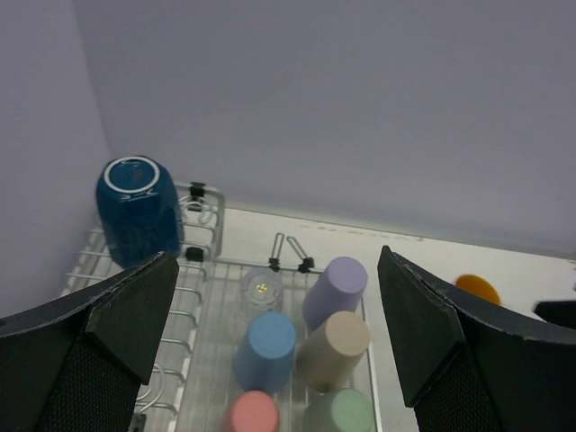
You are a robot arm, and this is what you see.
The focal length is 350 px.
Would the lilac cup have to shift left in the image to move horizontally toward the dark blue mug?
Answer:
yes
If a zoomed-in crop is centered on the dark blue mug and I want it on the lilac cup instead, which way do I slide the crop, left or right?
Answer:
right
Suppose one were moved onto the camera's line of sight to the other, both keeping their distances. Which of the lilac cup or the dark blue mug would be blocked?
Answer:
the lilac cup
